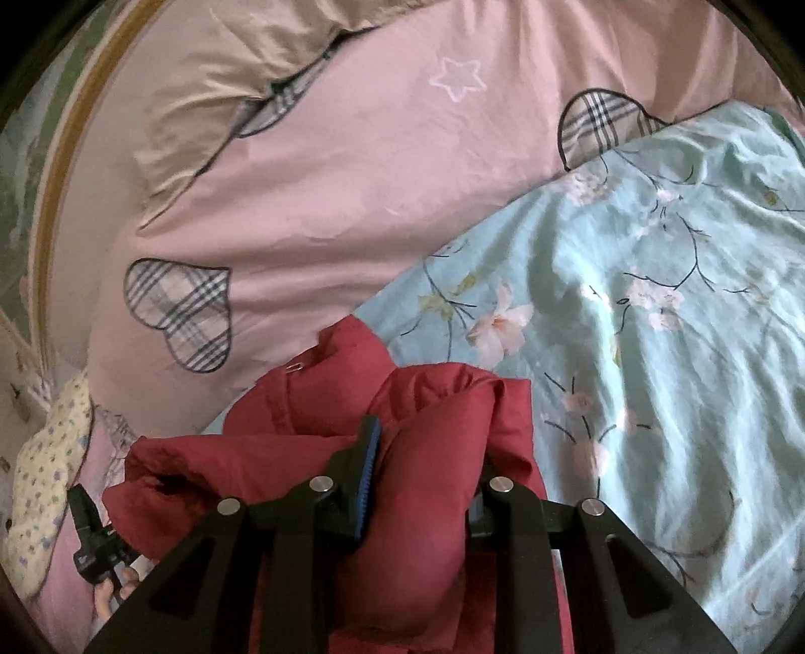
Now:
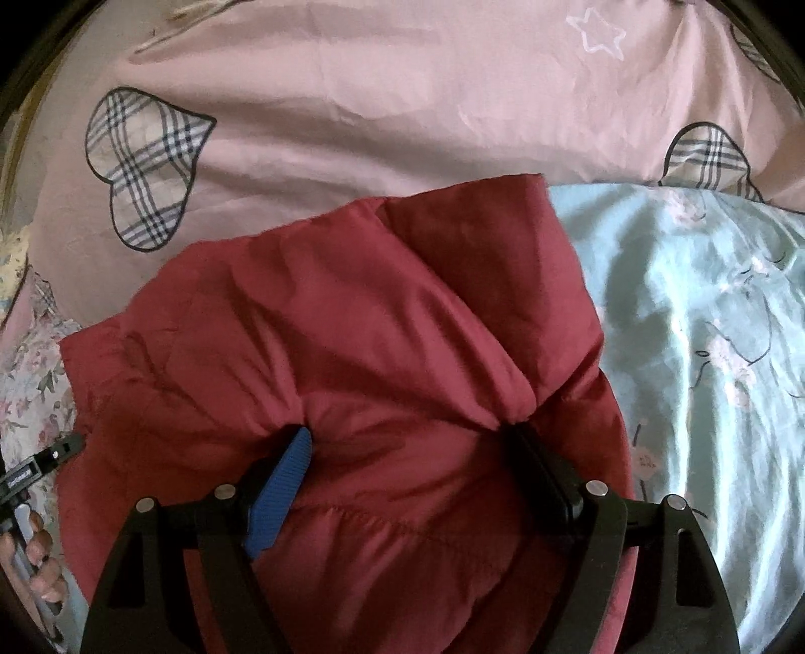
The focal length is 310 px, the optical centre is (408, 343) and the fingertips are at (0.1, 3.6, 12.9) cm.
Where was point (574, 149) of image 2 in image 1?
[478, 190]
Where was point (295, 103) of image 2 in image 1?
[281, 244]
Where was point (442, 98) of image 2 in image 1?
[371, 203]
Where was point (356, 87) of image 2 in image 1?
[315, 219]
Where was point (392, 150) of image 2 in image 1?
[358, 250]
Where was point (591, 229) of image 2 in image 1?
[509, 248]
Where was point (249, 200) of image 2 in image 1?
[276, 316]
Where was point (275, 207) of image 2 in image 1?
[298, 314]
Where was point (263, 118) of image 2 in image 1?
[264, 259]
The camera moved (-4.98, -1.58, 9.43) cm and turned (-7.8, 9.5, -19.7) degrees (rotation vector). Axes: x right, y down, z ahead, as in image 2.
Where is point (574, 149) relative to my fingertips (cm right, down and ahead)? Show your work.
Same point in image 1: (478, 190)
Lens distortion: too large to triangulate
Estimated depth: about 18.9 cm
Right of the camera: about 13.6 cm
Down from the camera: about -15.9 cm
From the fingertips = (right, down, depth) - fingertips = (13.6, -15.9, 18.9) - (0.1, 3.6, 12.9) = (13.5, -19.5, 6.0) cm
Would closing now pinch that exact spot? no
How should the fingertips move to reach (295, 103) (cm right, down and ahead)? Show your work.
Same point in image 1: (281, 244)
Lens distortion: too large to triangulate
Estimated depth: about 16.9 cm
Right of the camera: about -8.5 cm
Down from the camera: about -18.1 cm
From the fingertips = (right, down, depth) - fingertips = (-8.5, -18.1, 16.9) - (0.1, 3.6, 12.9) = (-8.6, -21.7, 4.0) cm
Would closing now pinch that exact spot? no
